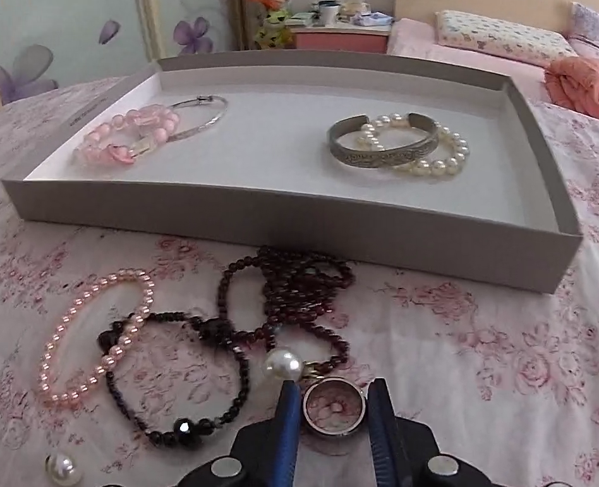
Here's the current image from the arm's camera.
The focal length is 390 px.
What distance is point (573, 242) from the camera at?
It's roughly 12.3 cm from the lens.
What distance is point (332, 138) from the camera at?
It's roughly 22.8 cm from the lens.
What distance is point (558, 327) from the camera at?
It's roughly 13.3 cm from the lens.
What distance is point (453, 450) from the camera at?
It's roughly 10.5 cm from the lens.
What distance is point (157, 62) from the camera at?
It's roughly 34.1 cm from the lens.
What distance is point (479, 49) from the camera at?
It's roughly 137.7 cm from the lens.
